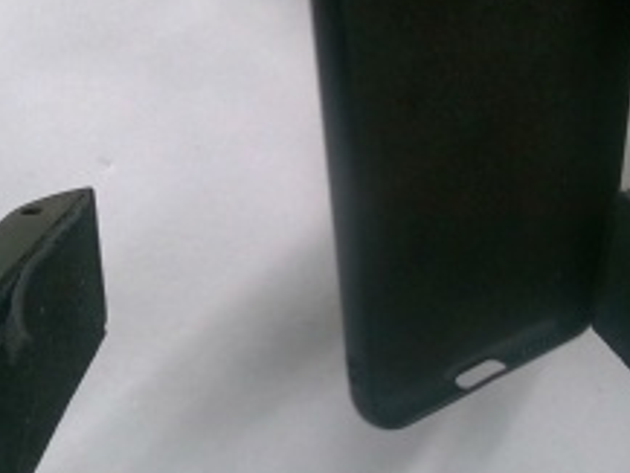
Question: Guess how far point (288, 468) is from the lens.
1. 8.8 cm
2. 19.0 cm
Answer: 2.

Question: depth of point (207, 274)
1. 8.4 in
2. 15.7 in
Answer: 1.

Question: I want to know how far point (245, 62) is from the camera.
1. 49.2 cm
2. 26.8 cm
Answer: 2.

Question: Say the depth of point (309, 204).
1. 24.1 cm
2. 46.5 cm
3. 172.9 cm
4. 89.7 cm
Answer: 1.

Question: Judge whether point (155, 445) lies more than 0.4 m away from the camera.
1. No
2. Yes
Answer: 1.

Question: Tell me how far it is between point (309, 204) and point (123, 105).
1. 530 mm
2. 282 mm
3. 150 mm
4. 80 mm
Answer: 4.

